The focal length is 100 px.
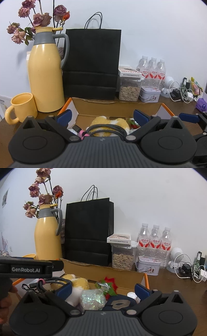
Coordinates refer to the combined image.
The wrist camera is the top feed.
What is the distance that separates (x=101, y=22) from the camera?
41.8 cm

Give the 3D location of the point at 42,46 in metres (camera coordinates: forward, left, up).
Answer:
(0.258, 0.201, 0.135)

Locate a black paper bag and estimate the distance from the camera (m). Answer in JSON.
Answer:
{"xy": [92, 62], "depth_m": 0.414}

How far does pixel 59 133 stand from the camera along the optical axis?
0.206ft

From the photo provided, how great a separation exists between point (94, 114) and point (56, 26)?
38.6 cm

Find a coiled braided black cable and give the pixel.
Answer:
(107, 129)

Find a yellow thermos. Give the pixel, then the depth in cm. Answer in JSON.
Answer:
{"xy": [45, 69], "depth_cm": 27.4}

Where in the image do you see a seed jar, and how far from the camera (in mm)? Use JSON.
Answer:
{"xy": [129, 90], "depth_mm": 438}

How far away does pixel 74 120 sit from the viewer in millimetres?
291

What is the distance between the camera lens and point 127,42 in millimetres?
486

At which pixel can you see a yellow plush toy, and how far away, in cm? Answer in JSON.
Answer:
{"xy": [110, 123], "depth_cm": 22.9}

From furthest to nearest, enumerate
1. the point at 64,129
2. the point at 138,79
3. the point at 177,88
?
the point at 177,88, the point at 138,79, the point at 64,129

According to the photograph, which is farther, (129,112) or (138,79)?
(138,79)

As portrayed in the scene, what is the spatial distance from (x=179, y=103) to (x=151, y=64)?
300mm

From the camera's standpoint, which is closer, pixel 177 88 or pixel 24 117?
pixel 24 117

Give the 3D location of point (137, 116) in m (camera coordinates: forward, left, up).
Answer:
(0.123, -0.047, -0.042)

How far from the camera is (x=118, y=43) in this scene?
1.235ft

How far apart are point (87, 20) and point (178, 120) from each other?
56.0 centimetres

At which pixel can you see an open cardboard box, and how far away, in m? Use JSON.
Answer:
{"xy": [116, 107], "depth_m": 0.313}

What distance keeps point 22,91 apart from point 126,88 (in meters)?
0.76

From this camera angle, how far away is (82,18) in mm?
431

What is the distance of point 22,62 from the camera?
0.49m

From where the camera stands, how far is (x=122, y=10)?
16.31 inches
